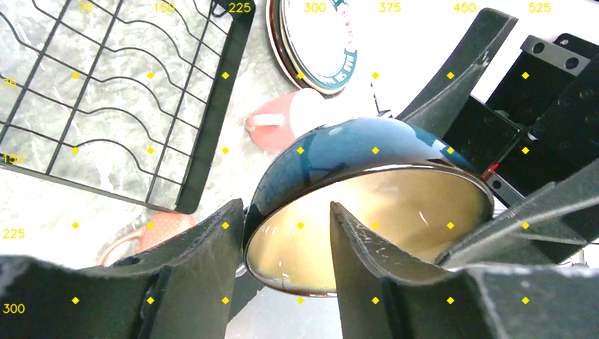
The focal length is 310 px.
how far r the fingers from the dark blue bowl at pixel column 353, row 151 50 mm
